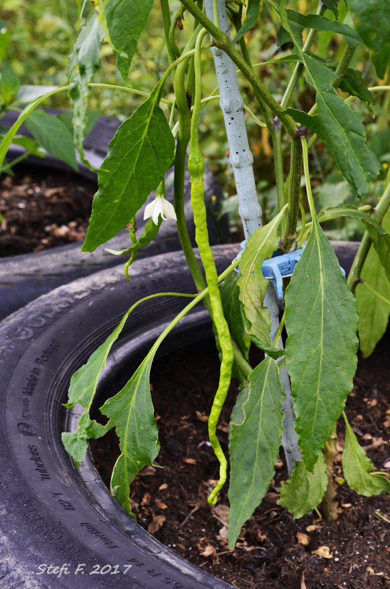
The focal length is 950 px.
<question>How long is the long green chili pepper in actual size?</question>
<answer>277 millimeters</answer>
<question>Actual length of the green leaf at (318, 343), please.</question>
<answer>143 millimeters</answer>
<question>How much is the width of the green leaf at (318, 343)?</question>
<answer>39 millimeters</answer>
